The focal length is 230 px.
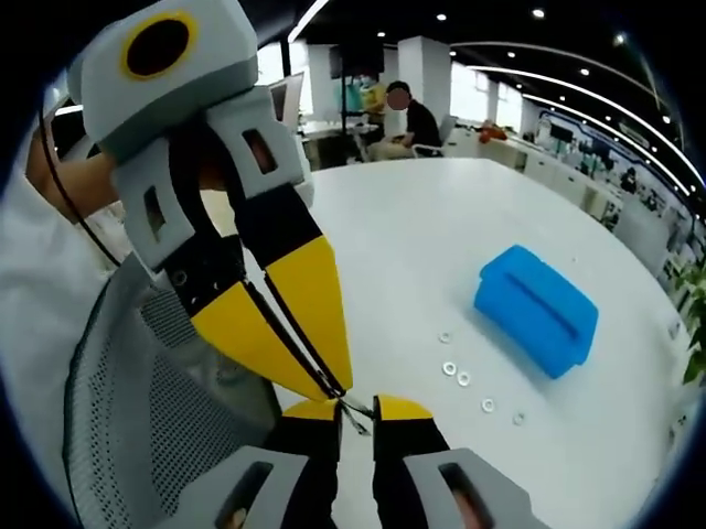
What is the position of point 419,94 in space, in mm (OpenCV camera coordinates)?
(1047, -3091, 2800)

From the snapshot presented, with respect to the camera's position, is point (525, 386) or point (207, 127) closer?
point (207, 127)

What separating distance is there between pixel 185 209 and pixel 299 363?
63 millimetres

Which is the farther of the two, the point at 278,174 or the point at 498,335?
the point at 498,335

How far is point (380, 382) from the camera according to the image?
0.207 metres

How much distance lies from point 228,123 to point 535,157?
2.930m

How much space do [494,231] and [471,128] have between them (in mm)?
3388

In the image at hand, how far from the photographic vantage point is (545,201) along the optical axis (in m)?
0.577

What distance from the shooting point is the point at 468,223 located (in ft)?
1.396

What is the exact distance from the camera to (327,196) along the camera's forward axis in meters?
0.524

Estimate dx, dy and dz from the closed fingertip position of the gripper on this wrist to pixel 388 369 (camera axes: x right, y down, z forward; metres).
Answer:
(0.028, 0.025, 0.092)

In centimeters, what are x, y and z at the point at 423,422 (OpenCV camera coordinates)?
(2.5, 5.3, 7.4)

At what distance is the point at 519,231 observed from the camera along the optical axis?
1.338ft

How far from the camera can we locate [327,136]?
5.741 feet

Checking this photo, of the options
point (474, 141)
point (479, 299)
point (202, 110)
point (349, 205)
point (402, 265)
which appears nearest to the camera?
point (202, 110)

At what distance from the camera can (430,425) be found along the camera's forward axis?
7.1cm

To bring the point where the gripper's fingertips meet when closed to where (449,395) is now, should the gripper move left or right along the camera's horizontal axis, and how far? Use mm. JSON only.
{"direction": "right", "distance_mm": 86}

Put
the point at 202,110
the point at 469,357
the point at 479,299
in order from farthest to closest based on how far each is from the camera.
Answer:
the point at 479,299 > the point at 469,357 > the point at 202,110

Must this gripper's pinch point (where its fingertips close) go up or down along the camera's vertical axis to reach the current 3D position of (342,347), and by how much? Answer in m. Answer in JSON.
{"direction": "up", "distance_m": 0.042}

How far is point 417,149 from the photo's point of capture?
5.680 ft

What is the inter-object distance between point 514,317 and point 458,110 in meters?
5.838

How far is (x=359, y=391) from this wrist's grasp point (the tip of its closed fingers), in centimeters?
8.6

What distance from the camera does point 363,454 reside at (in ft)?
0.515

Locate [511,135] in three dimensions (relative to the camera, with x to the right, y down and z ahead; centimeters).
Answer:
(347.7, -329.7, 356.6)

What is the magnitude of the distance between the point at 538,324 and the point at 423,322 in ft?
0.444

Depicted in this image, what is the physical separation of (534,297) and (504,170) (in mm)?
859

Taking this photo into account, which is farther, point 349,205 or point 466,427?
point 349,205
